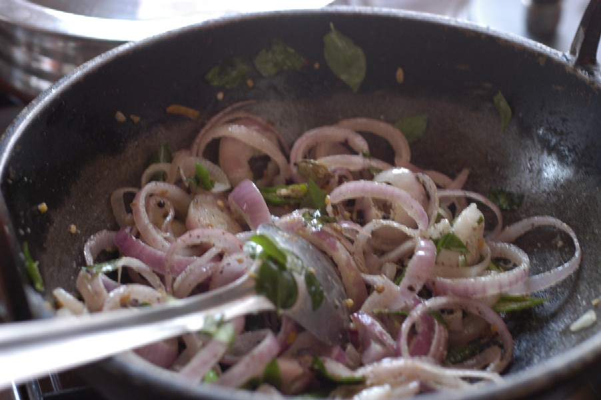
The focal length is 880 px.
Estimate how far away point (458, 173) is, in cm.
41.1
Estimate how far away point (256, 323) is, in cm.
33.4
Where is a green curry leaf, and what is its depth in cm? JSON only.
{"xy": [344, 59], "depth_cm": 41.0}
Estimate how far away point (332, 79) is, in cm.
41.7
